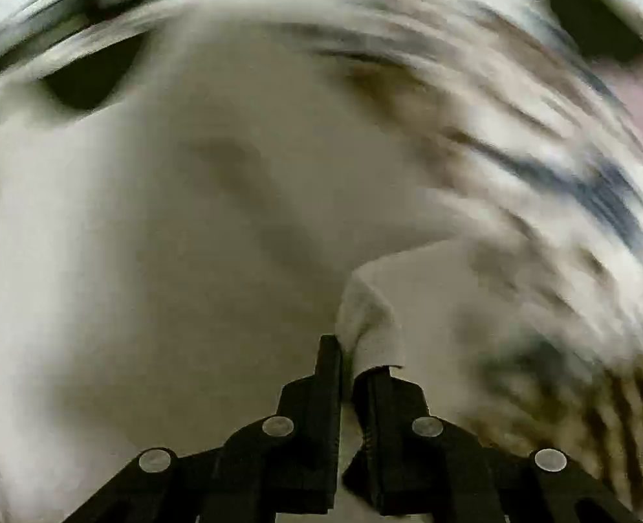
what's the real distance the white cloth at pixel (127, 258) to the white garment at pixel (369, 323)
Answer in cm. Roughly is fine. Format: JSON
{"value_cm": 9}
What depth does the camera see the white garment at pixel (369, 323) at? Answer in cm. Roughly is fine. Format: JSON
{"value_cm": 11}
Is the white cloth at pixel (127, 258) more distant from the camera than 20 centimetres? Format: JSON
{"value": false}
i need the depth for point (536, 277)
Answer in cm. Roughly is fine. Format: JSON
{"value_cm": 13}
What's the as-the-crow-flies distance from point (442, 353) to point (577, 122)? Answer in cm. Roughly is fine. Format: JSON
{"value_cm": 12}
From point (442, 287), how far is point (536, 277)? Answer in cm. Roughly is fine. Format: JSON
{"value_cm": 4}
